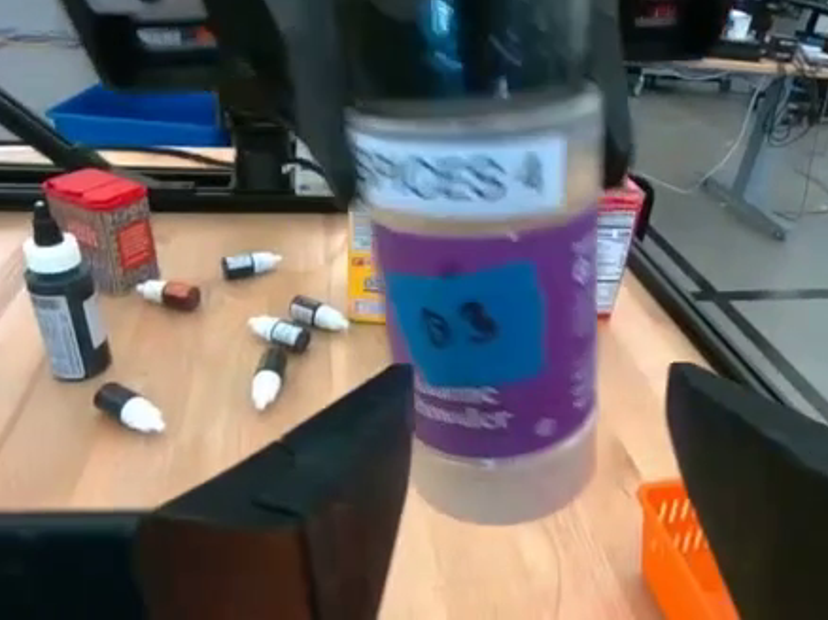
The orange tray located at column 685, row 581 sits 217 mm from the gripper's fingertips.
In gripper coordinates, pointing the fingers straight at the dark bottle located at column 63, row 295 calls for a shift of 262 mm left and 79 mm down.
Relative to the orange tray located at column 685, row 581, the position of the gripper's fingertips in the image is higher.
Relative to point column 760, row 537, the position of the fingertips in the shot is higher.
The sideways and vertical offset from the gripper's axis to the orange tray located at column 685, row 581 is 82 mm right and 166 mm down.
